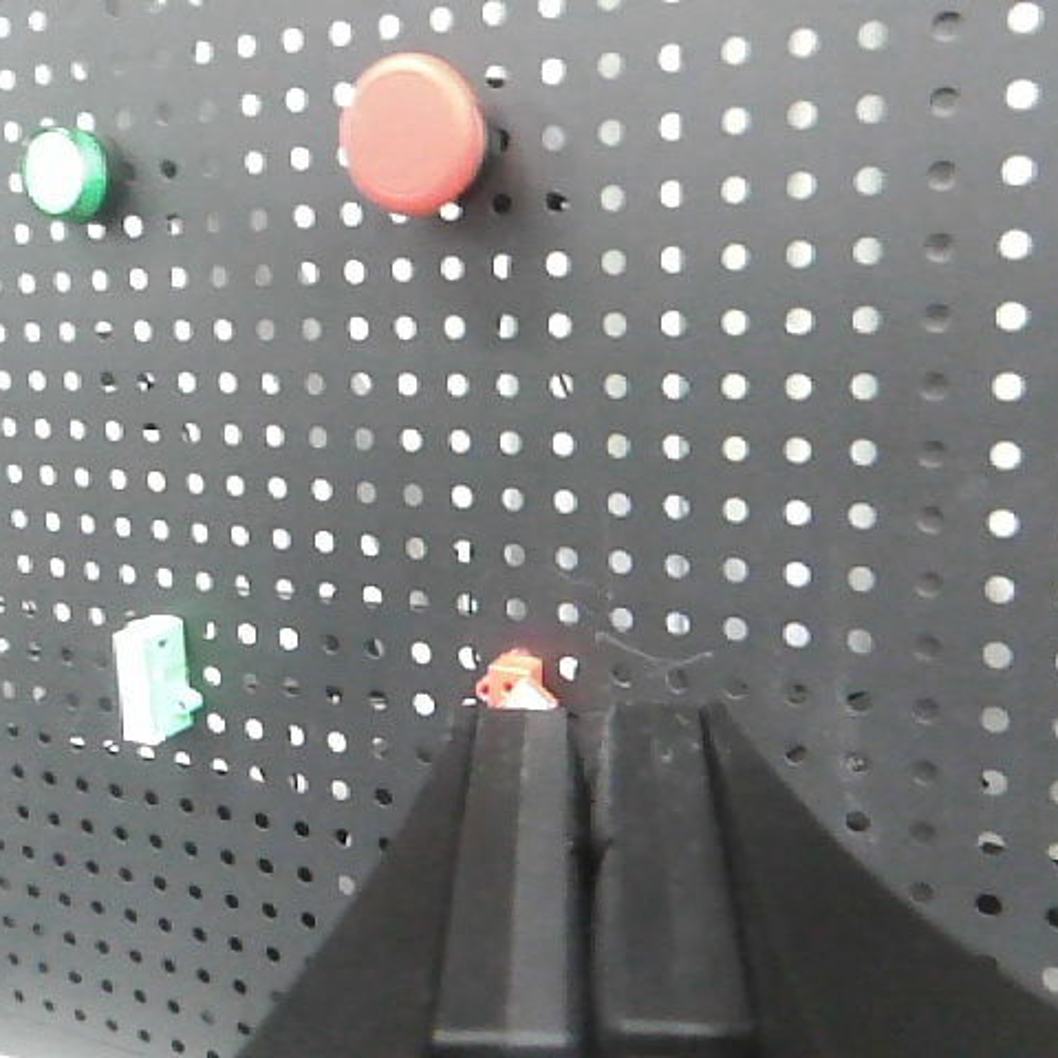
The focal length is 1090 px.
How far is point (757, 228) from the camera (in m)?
0.266
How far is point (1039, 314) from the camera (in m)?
0.245
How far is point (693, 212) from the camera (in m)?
0.271
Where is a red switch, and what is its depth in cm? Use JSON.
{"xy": [411, 122], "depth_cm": 27.1}
